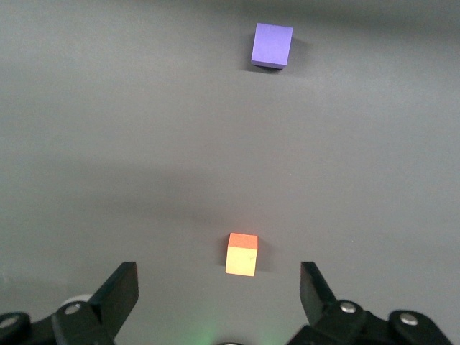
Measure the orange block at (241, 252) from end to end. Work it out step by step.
Actual size: about 8.3 cm
Edges: (239, 274), (243, 234)
Apparent size = sqrt((243 - 239)^2 + (274 - 234)^2) = 40 px
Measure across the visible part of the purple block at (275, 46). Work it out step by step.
Actual size: about 6.4 cm
Edges: (253, 43), (290, 49)
Apparent size = sqrt((290 - 253)^2 + (49 - 43)^2) = 37 px
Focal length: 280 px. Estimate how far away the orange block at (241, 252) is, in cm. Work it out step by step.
Depth = focal length * actual size / apparent size = 280 * 8.3 / 40 = 58.1 cm
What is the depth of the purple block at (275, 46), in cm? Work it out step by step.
Depth = focal length * actual size / apparent size = 280 * 6.4 / 37 = 48.4 cm
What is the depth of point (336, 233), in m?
0.60
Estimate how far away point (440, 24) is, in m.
0.49
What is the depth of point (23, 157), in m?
0.62
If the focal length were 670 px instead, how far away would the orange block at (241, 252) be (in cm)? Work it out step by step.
Depth = focal length * actual size / apparent size = 670 * 8.3 / 40 = 139.0 cm
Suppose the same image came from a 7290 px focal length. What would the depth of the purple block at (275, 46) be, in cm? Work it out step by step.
Depth = focal length * actual size / apparent size = 7290 * 6.4 / 37 = 1261.0 cm
